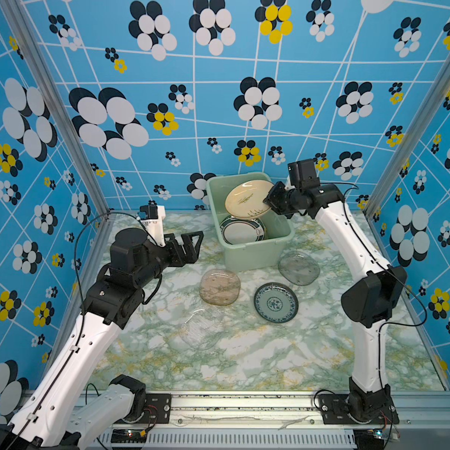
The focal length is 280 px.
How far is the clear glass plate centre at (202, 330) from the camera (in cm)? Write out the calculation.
Endpoints: (189, 316), (216, 343)
Real size ≈ 12.4 cm
Size in the image = √((216 − 189)² + (343 − 316)²) = 38 px
Depth = focal length × real size / size in the image = 280 × 12.4 / 38 = 91.4 cm
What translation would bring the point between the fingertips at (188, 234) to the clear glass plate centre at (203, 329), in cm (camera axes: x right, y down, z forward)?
2.4, 30.4, 20.3
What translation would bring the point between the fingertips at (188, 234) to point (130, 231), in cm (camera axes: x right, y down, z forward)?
-8.7, -0.5, -17.7
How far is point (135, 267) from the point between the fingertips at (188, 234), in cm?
20.5
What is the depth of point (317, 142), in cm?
100.0
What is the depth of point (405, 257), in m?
1.025
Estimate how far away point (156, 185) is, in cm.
116.6
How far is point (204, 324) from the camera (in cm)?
90.6
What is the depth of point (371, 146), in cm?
102.5
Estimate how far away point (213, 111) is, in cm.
93.3
